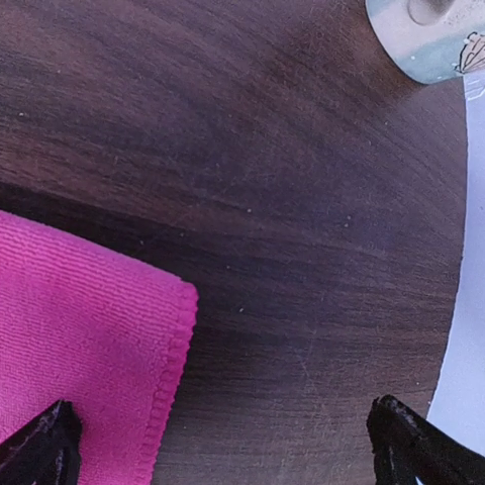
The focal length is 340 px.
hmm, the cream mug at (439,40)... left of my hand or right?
Right
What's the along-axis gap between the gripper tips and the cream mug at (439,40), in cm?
9.6cm
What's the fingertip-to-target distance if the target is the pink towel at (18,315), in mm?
67mm
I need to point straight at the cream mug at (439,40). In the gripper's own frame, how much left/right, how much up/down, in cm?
Right 10.9cm, up 12.8cm
